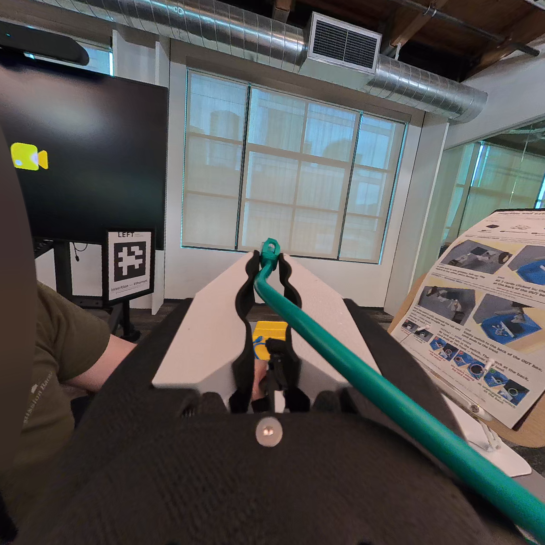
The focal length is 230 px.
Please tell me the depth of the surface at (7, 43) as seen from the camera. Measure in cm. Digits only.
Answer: 110.4
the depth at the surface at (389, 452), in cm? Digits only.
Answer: 4.7
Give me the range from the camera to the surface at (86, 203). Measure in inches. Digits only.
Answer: 54.6
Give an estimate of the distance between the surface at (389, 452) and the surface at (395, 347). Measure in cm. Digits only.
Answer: 3.4
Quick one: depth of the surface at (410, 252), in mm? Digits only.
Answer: 3291
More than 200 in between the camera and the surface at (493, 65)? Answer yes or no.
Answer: no
